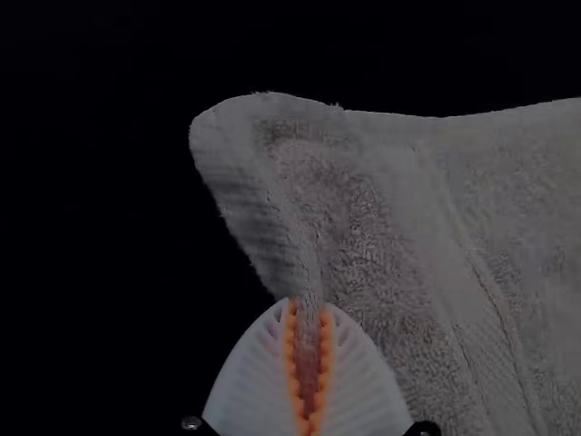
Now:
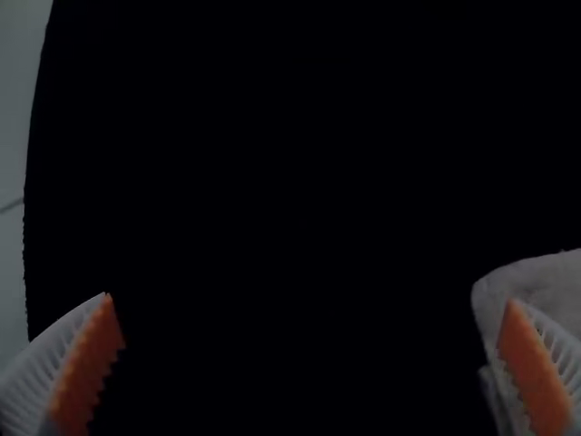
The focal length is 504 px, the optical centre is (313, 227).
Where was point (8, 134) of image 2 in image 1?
out of view
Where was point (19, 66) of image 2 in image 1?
out of view
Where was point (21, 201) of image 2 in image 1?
out of view
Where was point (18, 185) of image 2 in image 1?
out of view
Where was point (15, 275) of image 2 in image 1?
out of view
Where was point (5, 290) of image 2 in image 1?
out of view
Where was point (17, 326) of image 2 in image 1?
out of view
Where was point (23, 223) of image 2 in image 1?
out of view
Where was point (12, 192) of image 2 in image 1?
out of view
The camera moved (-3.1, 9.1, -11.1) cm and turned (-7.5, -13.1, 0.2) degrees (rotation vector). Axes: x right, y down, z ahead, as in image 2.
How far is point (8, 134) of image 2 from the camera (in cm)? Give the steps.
Match in image 1: out of view, so can't triangulate
Depth by eye ≈ 31.7 cm
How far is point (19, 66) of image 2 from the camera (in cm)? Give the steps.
Match in image 1: out of view, so can't triangulate
Depth by eye ≈ 34.8 cm
